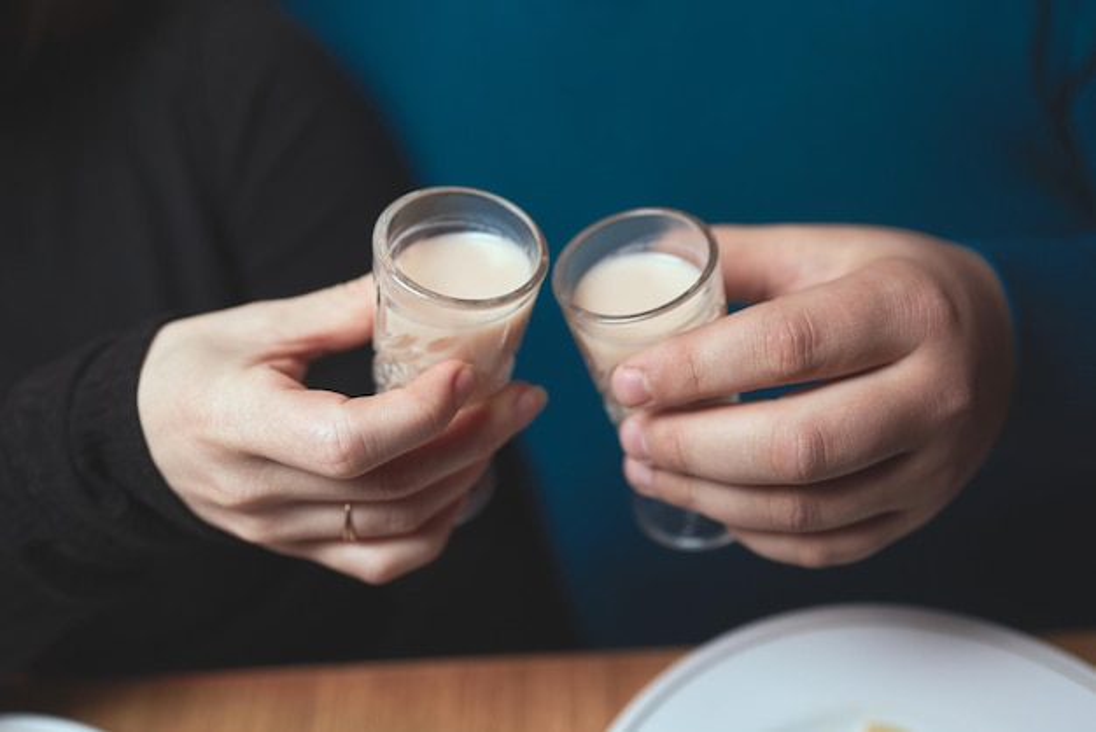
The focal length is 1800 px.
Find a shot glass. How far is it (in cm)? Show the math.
Location: (636, 314)
Opposite edges: (629, 212), (671, 545)
Apparent size = sqrt((671 - 629)^2 + (545 - 212)^2) = 336 px
Actual size ≈ 8.6 cm
Distance from the camera = focal length * actual size / apparent size = 1800 * 8.6 / 336 = 46.1 cm
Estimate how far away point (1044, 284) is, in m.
0.49
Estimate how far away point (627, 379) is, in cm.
43.7
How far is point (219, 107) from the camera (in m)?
0.60
